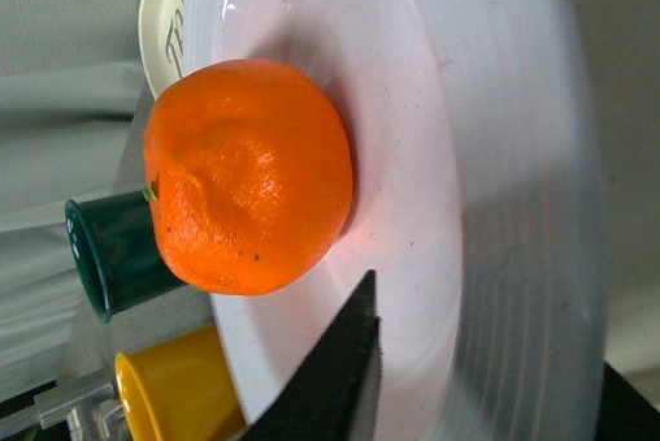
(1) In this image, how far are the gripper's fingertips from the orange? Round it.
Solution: Looks like 6 cm.
